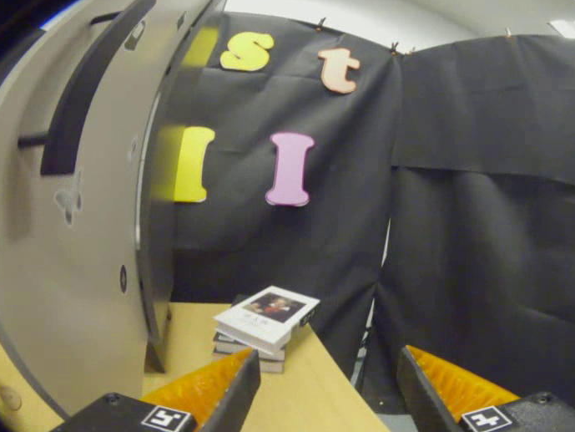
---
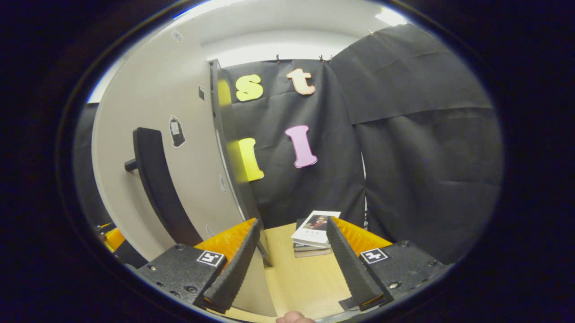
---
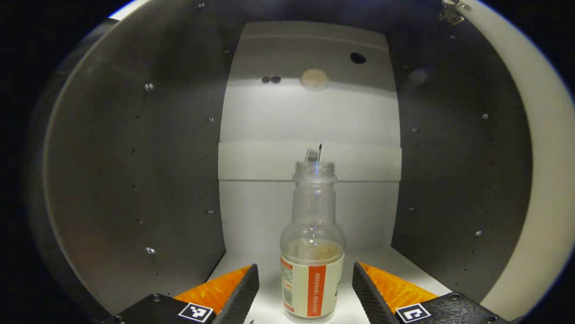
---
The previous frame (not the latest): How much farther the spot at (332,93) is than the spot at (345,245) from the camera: 855 mm.
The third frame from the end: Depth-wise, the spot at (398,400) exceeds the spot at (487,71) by 249 mm.
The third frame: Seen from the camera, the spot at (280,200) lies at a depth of 334 mm.
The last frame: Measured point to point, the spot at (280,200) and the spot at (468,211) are 300 mm apart.
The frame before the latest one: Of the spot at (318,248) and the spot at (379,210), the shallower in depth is the spot at (318,248).
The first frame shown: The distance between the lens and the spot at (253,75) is 883 mm.
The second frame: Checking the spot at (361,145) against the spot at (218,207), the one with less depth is the spot at (218,207).
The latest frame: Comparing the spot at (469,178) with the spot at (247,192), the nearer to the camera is the spot at (469,178).
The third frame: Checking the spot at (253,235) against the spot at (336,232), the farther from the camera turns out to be the spot at (253,235).
